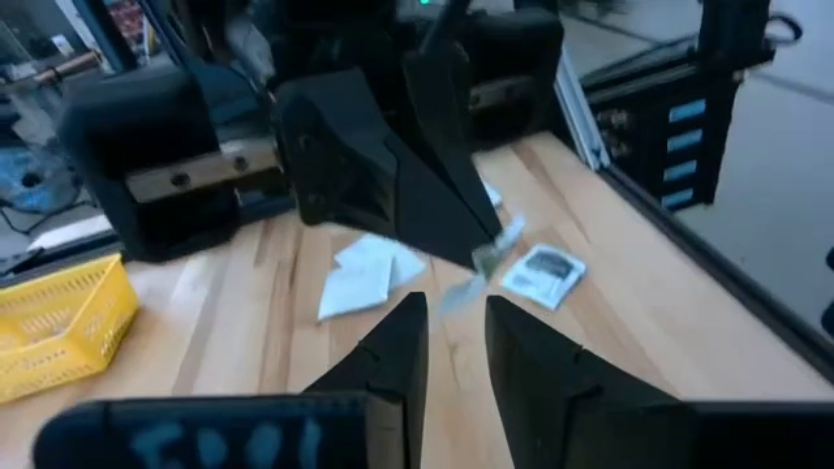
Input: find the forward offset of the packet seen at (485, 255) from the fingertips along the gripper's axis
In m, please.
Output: Only counting the approach direction, the packet seen at (485, 255) is forward of the fingertip plane by 0.012 m.
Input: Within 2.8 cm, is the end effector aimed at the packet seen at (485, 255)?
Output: yes
